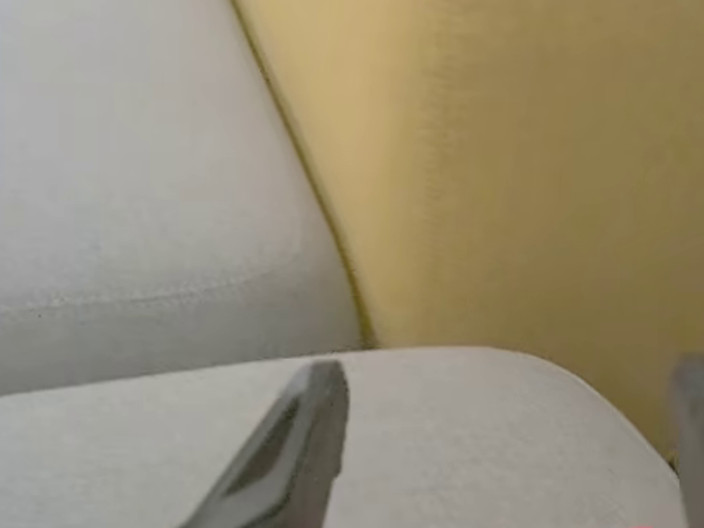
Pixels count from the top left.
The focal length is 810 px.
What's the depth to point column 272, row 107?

Somewhere near 800 millimeters.

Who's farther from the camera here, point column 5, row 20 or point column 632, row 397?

It would be point column 5, row 20.

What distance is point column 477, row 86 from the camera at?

Roughly 468 millimeters from the viewpoint.

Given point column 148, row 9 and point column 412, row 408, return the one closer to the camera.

Point column 412, row 408 is closest.

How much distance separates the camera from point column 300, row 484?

Roughly 90 millimeters from the viewpoint.

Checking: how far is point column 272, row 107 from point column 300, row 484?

733 millimeters or so.

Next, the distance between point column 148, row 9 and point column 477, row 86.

Around 623 millimeters.

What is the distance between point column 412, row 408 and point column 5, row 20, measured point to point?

They're about 693 millimeters apart.

